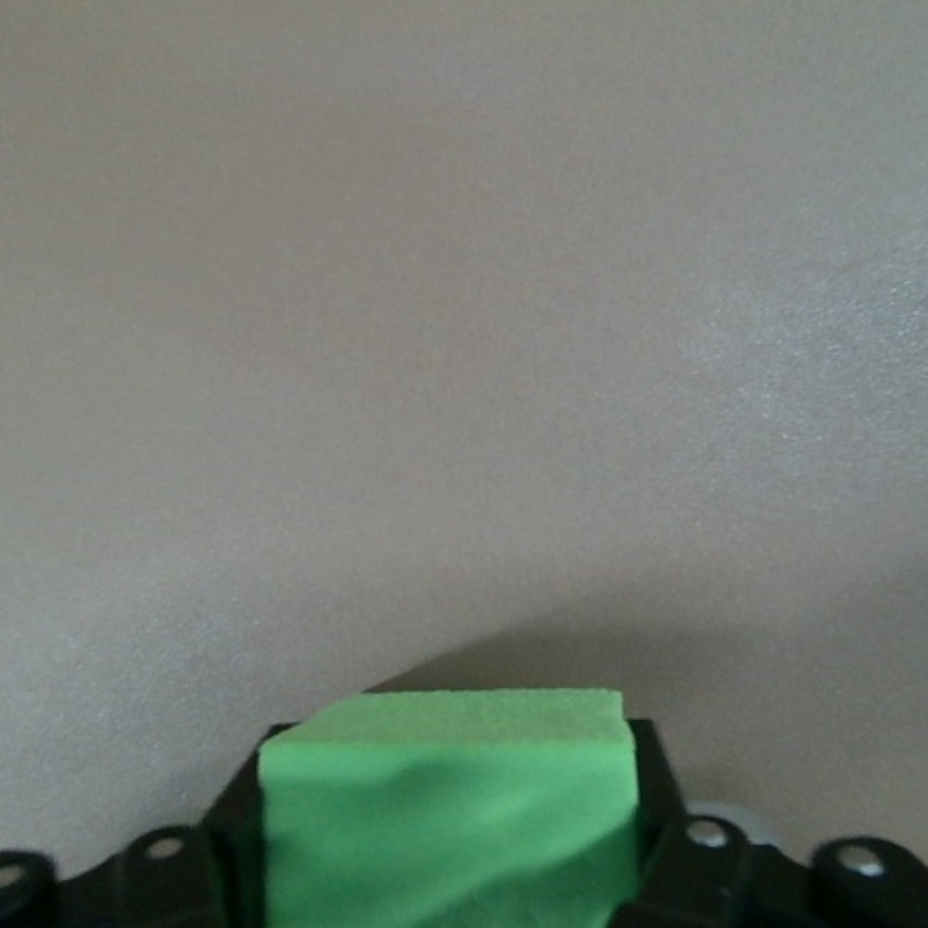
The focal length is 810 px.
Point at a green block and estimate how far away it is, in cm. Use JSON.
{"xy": [443, 820], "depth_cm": 12.2}
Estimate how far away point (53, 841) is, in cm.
19.2
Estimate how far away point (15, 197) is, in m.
0.20
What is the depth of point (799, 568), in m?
0.18
